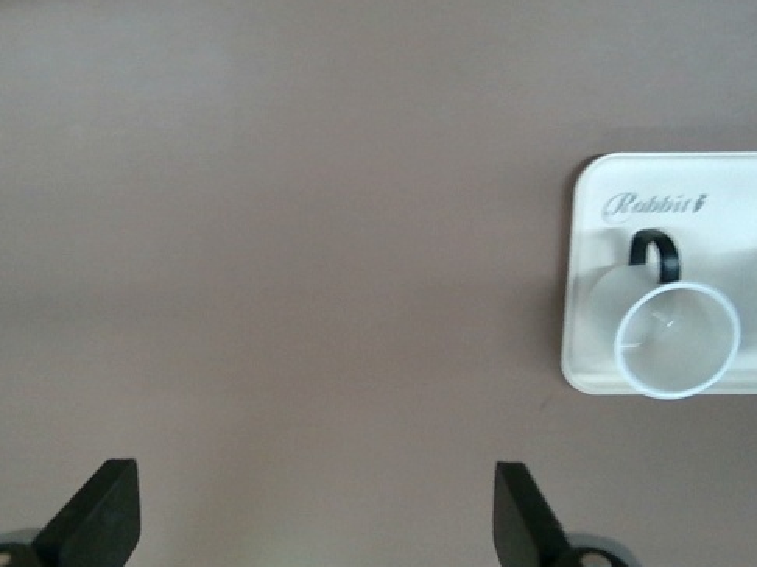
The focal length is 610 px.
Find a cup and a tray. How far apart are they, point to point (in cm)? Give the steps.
Cup: pixel (668, 329), depth ≈ 54.9 cm
Tray: pixel (734, 211), depth ≈ 52.3 cm
Difference across the image ≈ 11.5 cm
Depth difference = 54.9 - 52.3 = 2.6 cm
Distance = √(difference across the image² + depth difference²) = √(11.5² + 2.6²) = 11.8 cm
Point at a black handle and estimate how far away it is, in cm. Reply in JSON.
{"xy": [648, 235], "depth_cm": 48.6}
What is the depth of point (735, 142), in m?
0.510
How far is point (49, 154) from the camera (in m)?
0.533
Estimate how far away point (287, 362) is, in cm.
57.4
